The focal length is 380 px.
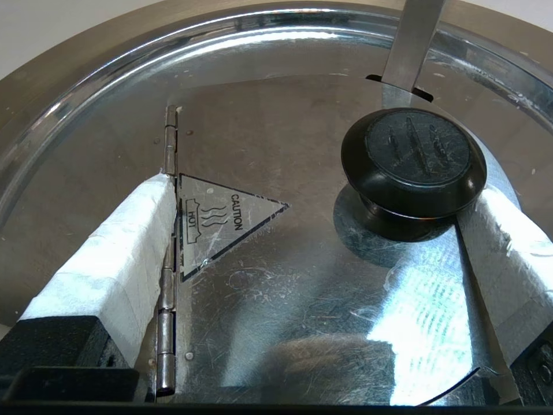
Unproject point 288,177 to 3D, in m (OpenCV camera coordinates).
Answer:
(0.004, -0.011, 0.133)

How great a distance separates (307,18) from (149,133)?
10.5 cm

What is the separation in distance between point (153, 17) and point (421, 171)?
0.167m

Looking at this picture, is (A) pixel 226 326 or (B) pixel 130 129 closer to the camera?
(A) pixel 226 326

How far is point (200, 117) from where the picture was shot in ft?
0.502

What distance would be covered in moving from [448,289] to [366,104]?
0.080 metres

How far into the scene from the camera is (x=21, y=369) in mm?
65

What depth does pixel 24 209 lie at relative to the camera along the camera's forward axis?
0.137 meters

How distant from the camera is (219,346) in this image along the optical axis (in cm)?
10.5

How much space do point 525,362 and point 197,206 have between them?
10.2 centimetres

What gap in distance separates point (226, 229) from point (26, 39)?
6.93 inches

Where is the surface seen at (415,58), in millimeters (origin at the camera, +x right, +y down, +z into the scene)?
(57, -61, 154)

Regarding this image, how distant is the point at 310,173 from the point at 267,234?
1.11 inches

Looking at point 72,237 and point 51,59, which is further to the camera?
point 51,59

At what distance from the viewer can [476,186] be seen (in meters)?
0.105

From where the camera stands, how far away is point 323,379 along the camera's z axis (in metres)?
0.098

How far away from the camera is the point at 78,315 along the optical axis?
7.5cm

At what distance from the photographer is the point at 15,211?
0.137 meters

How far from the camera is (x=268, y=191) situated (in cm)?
13.1

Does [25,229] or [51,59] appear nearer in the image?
[25,229]

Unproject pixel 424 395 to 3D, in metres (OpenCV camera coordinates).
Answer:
(0.038, 0.049, 0.095)
